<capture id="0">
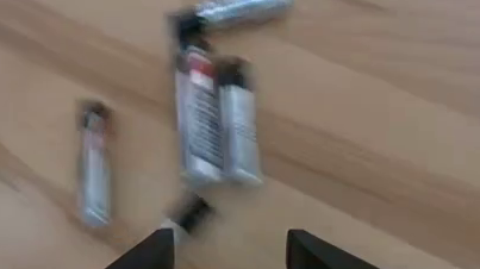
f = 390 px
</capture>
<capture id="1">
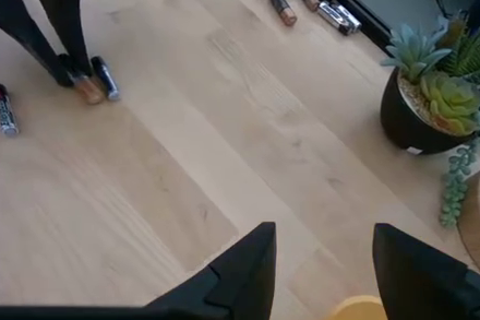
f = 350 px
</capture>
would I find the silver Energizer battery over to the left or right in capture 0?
Left.
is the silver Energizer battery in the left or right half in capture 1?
Right.
